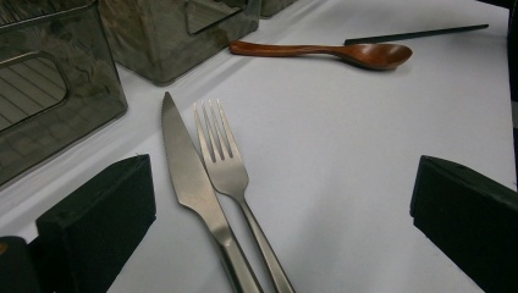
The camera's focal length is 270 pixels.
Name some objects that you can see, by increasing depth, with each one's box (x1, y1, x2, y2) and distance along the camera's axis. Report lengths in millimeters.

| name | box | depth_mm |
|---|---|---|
| silver table knife | [161, 93, 263, 293] | 157 |
| silver fork | [194, 100, 294, 293] | 171 |
| transparent gray plastic bin | [99, 0, 260, 85] | 194 |
| transparent gray plastic bin | [0, 0, 127, 186] | 207 |
| brown wooden spoon | [230, 40, 413, 70] | 261 |
| black chopstick | [345, 24, 489, 45] | 346 |

